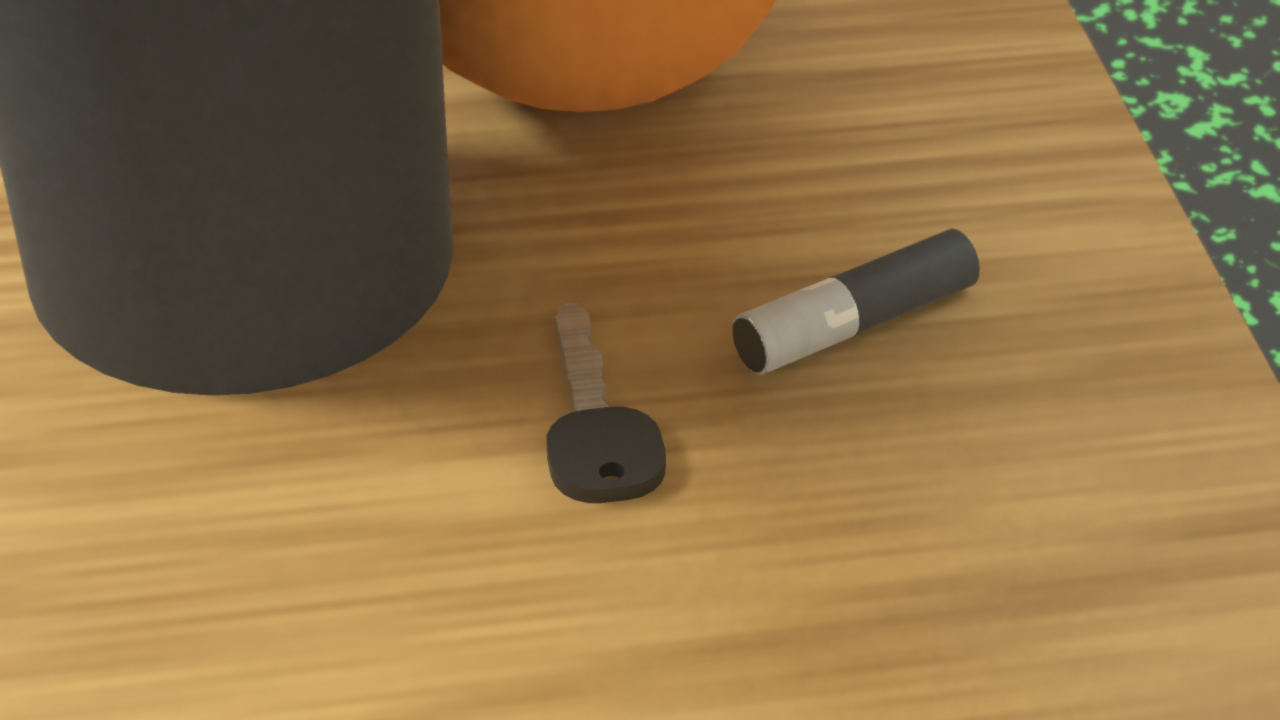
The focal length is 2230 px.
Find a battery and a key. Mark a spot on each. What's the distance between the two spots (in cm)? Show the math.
Battery: at (855, 301), depth ≈ 36.6 cm
Key: at (599, 429), depth ≈ 35.1 cm
Difference in the image plane ≈ 4.6 cm
Depth difference = 36.6 - 35.1 = 1.5 cm
Distance = sqrt(difference in the image plane^2 + depth difference^2) = sqrt(4.6^2 + 1.5^2) = 4.8 cm
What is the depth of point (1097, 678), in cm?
31.8
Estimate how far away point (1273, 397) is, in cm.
36.3
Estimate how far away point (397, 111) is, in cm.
34.5
